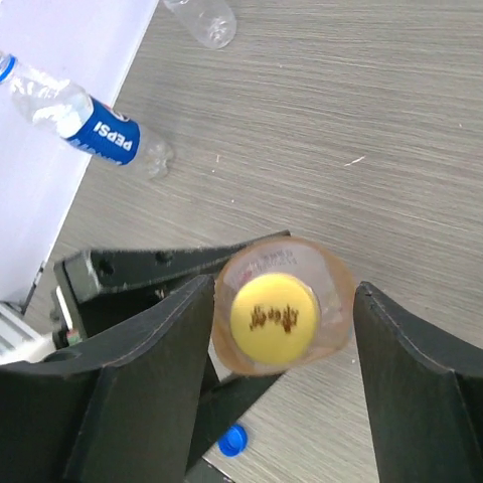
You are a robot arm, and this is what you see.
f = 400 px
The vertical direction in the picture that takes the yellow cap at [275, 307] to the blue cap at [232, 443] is down.
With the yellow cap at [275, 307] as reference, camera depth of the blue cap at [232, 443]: farther.
